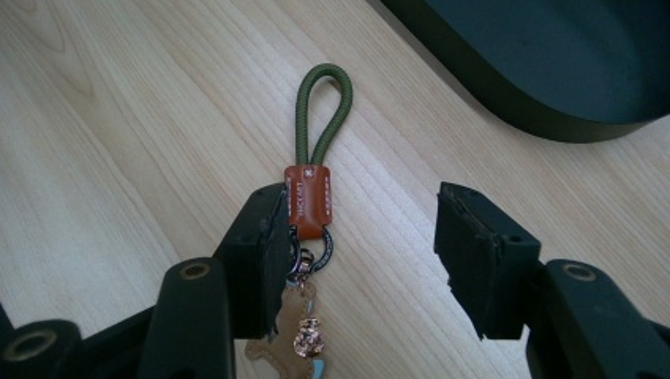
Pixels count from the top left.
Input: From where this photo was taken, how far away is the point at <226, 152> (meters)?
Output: About 0.202 m
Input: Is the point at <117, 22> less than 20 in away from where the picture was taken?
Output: Yes
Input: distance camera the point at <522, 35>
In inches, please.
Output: About 8.6 in
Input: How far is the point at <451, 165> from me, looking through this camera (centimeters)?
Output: About 19.9 cm
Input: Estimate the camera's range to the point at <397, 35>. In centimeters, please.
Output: About 22.0 cm
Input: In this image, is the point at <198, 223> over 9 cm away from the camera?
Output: Yes
